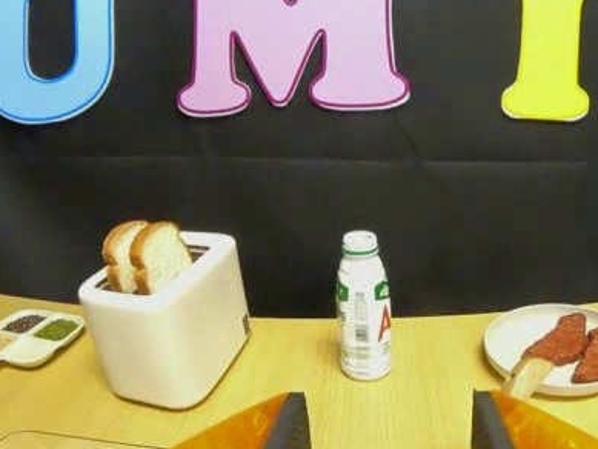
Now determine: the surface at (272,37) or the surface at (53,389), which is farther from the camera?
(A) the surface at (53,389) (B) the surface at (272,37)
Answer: B
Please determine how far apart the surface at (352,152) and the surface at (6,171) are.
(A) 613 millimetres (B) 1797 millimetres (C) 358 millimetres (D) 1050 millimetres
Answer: A
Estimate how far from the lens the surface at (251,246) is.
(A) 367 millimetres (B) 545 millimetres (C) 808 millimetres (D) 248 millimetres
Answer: C
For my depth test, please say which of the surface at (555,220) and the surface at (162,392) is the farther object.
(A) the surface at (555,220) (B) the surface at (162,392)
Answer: A
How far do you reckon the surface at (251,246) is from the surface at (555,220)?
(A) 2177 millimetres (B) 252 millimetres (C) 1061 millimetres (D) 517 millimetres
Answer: D
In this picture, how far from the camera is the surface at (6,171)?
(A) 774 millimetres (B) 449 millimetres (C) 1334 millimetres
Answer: A
